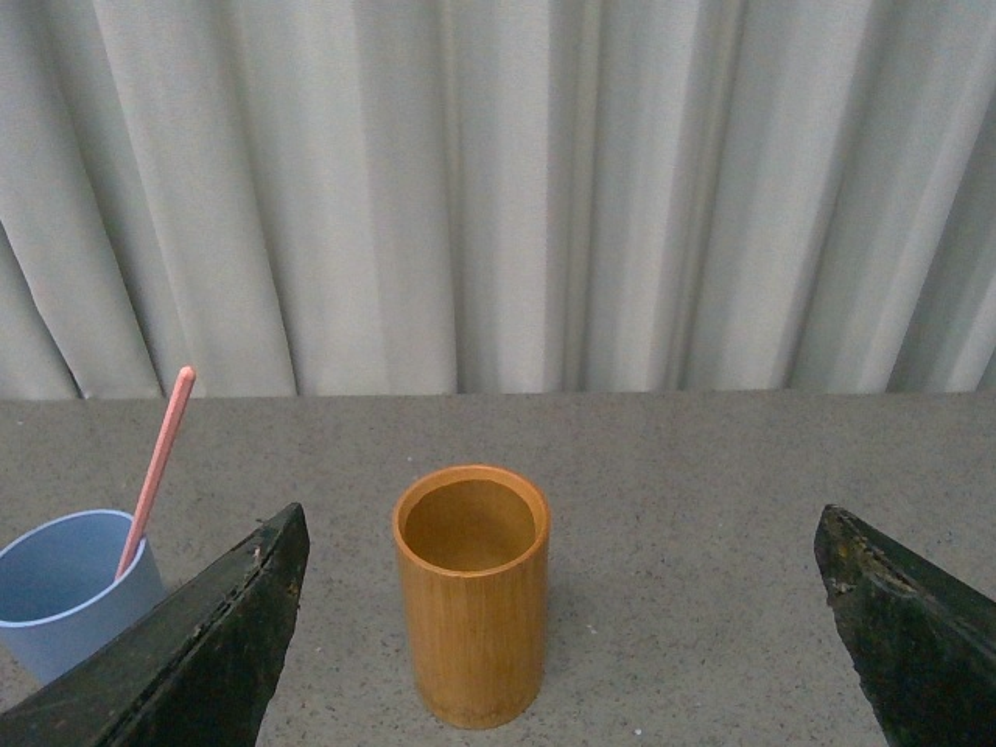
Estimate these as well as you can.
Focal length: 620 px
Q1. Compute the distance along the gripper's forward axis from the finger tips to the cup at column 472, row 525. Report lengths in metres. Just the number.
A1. 0.193

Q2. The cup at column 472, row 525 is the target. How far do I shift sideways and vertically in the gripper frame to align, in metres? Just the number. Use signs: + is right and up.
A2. [-0.024, -0.182]

